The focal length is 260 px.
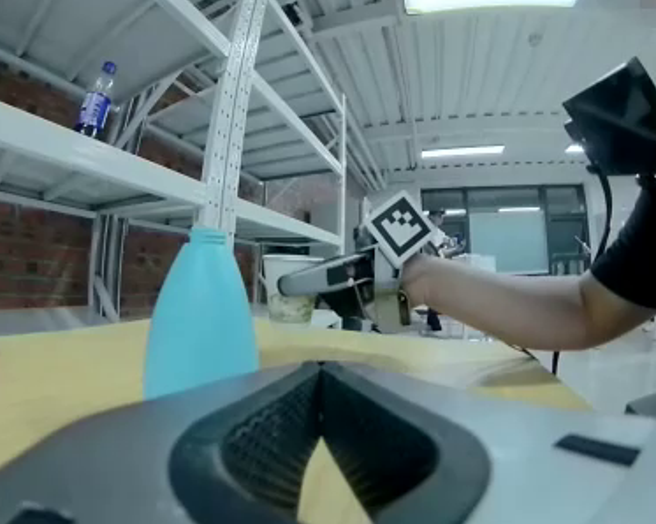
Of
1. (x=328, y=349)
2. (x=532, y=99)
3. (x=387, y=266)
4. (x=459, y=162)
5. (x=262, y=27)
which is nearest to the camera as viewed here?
(x=387, y=266)

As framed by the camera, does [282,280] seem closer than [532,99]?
Yes

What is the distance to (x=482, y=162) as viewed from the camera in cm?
442.2

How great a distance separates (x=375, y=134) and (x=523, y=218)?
3.463 m

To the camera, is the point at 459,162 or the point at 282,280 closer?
the point at 282,280

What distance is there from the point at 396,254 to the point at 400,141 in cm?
408.0

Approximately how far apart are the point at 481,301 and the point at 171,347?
0.305 m

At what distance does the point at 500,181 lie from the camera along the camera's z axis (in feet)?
14.607

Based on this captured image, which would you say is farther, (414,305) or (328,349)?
(328,349)

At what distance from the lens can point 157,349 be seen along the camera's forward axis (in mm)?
143

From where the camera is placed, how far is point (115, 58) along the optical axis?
0.524 m

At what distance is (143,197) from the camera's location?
0.577m

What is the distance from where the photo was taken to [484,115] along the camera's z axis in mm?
2861

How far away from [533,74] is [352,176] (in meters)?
3.014

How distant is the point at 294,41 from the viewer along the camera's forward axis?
0.905m

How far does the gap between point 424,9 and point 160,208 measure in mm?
1872

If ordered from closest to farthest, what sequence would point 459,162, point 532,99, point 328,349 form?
point 328,349
point 532,99
point 459,162

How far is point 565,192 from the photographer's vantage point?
164.20 inches

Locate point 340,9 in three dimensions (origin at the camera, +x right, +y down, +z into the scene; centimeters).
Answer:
(10.7, -197.5, 155.1)

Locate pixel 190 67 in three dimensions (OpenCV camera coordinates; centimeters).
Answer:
(-70.1, -97.0, 104.1)

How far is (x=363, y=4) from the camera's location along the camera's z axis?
1492 mm

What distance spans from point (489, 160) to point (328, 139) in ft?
10.767

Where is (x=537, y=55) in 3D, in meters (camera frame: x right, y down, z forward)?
(2.050, -1.922, 1.708)
